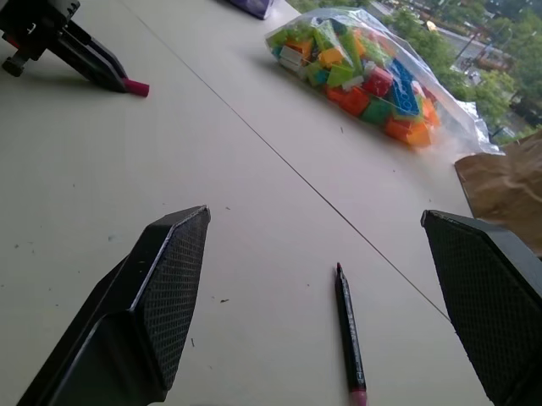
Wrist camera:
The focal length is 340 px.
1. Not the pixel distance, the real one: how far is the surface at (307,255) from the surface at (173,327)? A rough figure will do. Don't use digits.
two hundred thirty-four millimetres
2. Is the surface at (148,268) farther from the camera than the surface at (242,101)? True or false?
false
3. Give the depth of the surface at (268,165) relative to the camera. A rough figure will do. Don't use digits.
three hundred sixty-one millimetres
